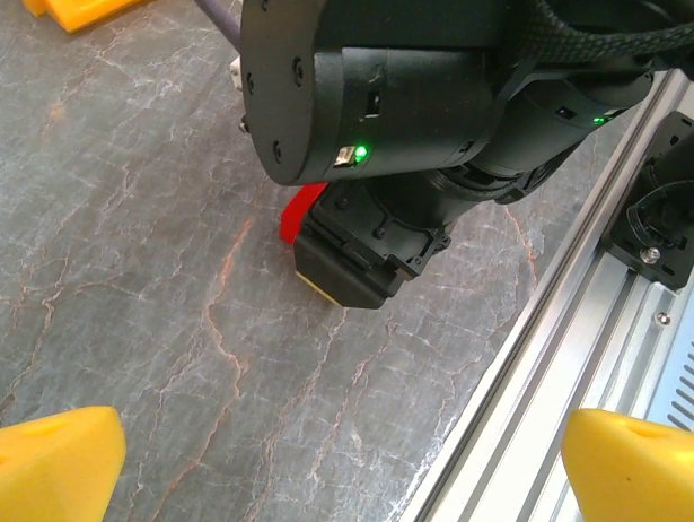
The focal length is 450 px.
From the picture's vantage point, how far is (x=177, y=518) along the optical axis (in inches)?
8.97

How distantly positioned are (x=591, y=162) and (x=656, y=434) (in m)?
0.383

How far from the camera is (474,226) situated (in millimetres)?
346

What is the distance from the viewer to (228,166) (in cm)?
32.8

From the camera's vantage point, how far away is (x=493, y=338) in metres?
0.308

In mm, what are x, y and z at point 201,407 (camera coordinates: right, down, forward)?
(-84, 85, 253)

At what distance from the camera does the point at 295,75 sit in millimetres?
105

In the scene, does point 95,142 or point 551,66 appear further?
point 95,142

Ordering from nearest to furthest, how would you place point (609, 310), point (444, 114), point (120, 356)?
point (444, 114) < point (120, 356) < point (609, 310)

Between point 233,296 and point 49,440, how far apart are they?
21.5 centimetres

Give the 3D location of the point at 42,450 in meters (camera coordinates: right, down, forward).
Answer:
(-0.049, 0.030, 0.069)

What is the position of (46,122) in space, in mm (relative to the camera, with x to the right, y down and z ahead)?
(-219, -101, 316)

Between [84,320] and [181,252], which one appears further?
[181,252]

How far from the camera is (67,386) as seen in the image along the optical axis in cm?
24.4

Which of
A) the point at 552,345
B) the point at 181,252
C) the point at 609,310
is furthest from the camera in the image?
the point at 609,310

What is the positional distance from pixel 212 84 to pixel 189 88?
19mm

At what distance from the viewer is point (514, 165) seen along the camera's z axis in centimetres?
16.1

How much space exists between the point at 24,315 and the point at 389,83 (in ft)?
0.864

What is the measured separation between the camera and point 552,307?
0.328 meters

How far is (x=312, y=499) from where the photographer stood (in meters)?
0.244

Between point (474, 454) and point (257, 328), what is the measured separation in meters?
0.155

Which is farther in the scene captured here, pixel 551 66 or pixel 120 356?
pixel 120 356
